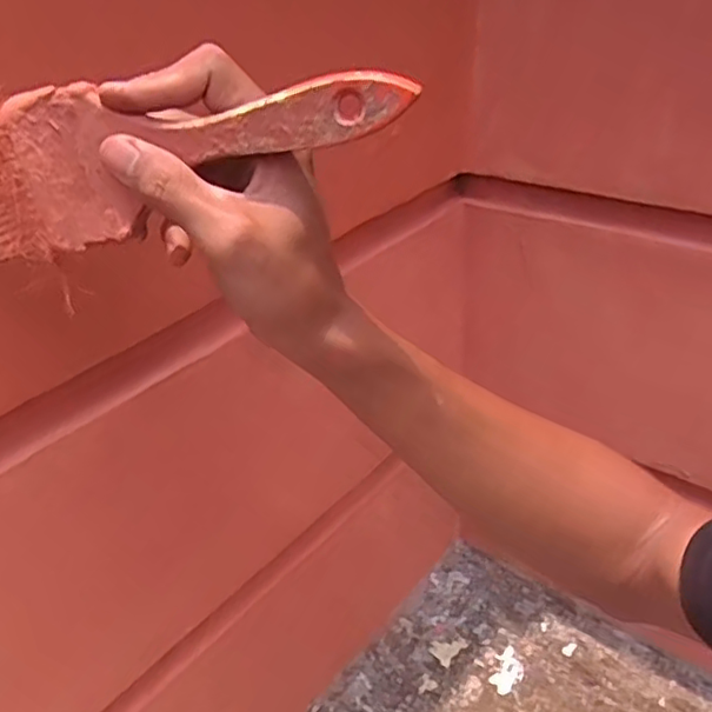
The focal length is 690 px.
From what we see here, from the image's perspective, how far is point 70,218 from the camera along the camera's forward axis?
0.969ft

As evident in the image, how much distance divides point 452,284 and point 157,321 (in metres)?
0.352

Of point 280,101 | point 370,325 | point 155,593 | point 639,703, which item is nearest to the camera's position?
point 280,101

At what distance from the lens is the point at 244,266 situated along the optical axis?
276mm

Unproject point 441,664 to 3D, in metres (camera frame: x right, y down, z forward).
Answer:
(0.110, 0.393, 0.870)

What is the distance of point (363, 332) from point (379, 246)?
39.6 centimetres

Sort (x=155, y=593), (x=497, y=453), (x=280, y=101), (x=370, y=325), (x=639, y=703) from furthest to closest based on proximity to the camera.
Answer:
(x=639, y=703)
(x=155, y=593)
(x=497, y=453)
(x=370, y=325)
(x=280, y=101)

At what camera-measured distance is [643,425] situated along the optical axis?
2.292 ft

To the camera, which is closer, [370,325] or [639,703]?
[370,325]

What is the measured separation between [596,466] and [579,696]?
58.6 cm

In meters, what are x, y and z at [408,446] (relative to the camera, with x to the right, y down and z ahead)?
(0.027, 0.046, 0.353)

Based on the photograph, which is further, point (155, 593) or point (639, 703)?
point (639, 703)

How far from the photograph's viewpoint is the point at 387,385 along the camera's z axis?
0.328 metres

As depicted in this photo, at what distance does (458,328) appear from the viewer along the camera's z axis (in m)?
0.756

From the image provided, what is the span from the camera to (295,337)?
30.6 centimetres

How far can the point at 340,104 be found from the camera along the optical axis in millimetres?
270

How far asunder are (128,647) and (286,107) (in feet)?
1.669

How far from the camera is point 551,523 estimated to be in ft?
1.201

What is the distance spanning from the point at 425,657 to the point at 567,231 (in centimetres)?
56.1

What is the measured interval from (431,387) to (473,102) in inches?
20.81

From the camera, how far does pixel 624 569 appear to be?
1.209ft

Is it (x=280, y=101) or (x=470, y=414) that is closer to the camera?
(x=280, y=101)

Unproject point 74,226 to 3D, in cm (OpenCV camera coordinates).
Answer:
(-12.0, -5.5, 29.7)
